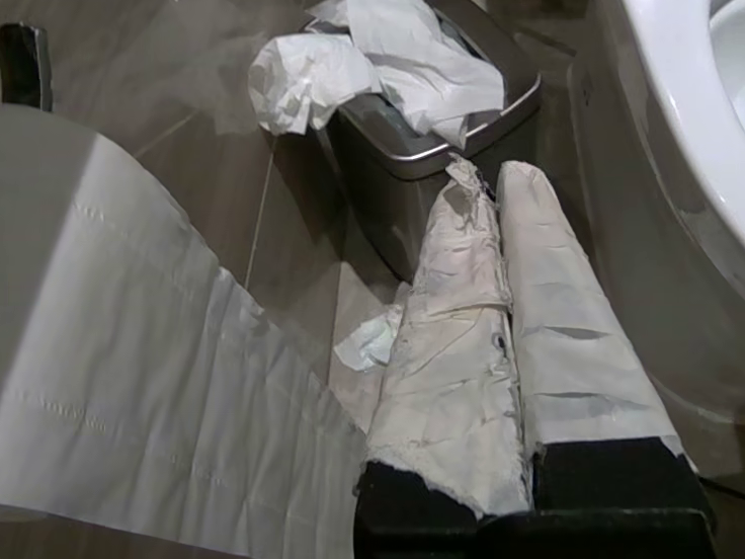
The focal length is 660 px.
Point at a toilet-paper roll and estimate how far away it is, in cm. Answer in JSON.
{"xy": [53, 372], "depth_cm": 16.7}
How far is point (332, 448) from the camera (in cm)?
41.8
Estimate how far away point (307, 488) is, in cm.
36.6
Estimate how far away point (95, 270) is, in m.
0.18
